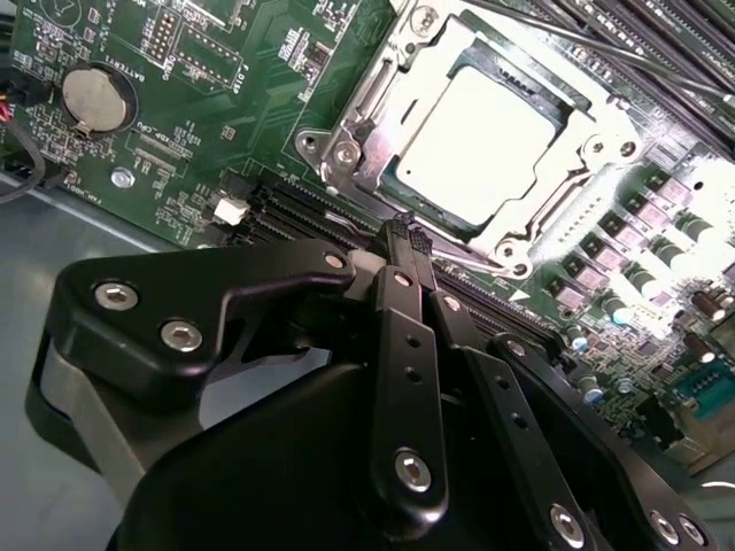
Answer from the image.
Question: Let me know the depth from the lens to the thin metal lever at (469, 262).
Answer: 17.7 cm

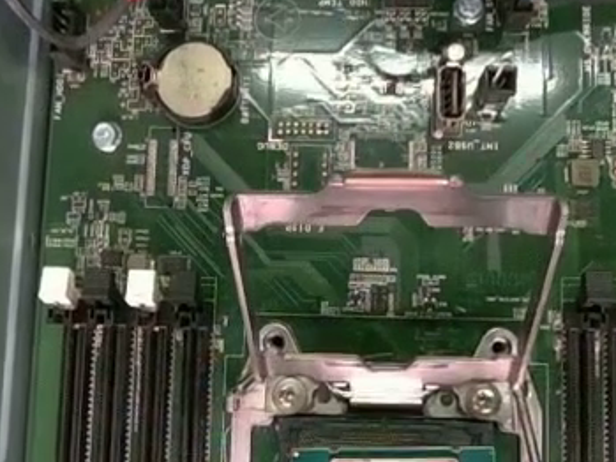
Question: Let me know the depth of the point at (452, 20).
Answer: 18.2 cm

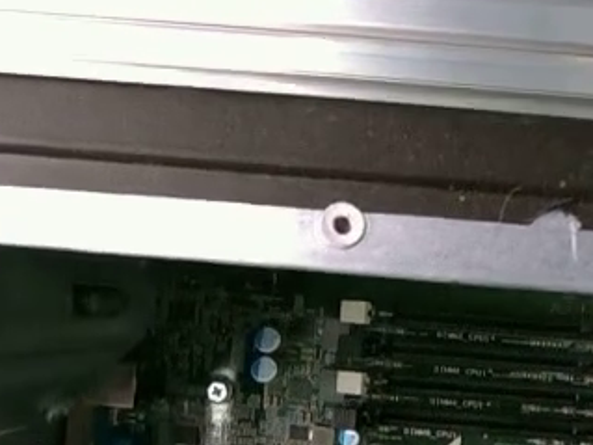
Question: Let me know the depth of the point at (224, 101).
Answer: 8.2 cm

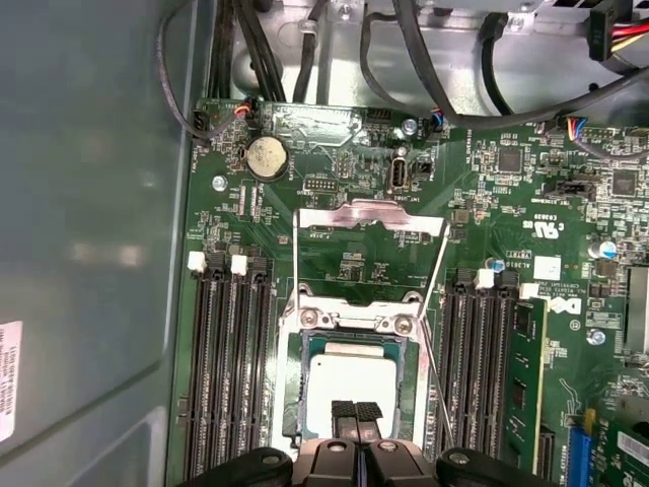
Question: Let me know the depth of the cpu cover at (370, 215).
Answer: 15.3 cm

